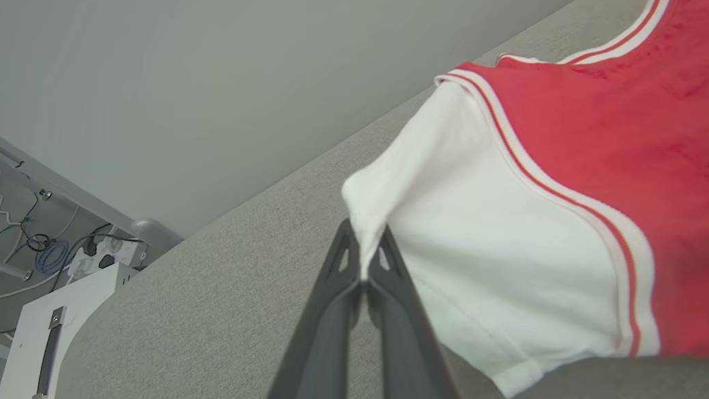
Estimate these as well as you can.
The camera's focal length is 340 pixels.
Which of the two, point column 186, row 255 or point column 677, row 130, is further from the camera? Point column 186, row 255.
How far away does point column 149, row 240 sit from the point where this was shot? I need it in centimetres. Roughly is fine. Approx. 60 cm.
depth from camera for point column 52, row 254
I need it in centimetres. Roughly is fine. Approx. 98 cm.
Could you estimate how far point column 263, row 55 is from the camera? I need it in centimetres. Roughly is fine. Approx. 47 cm.
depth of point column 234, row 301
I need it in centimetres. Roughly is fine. Approx. 28 cm.
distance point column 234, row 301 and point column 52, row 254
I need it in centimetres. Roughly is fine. Approx. 109 cm.
